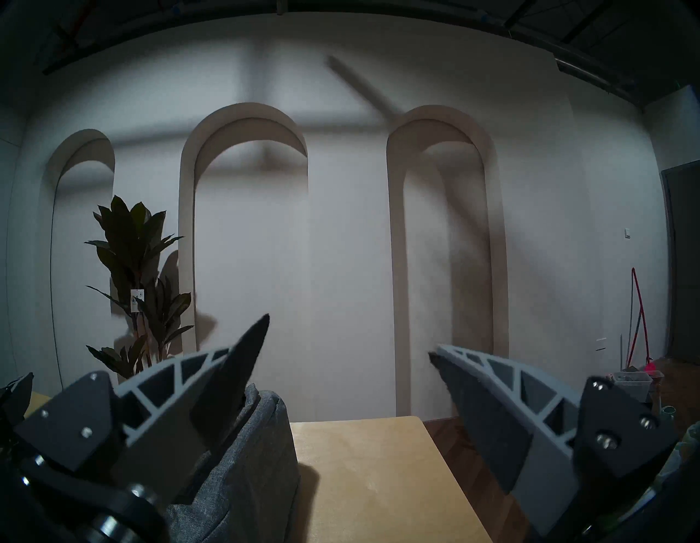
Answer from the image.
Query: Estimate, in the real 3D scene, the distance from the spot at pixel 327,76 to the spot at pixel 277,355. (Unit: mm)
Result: Approximately 1868 mm.
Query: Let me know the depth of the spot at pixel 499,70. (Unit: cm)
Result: That's 172.7 cm.
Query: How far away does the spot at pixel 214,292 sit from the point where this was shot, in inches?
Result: Roughly 67.8 in from the viewpoint.
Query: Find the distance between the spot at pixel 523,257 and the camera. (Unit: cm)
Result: 168.1 cm from the camera.
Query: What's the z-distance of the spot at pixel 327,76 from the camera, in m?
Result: 1.620 m.
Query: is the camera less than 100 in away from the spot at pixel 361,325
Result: yes
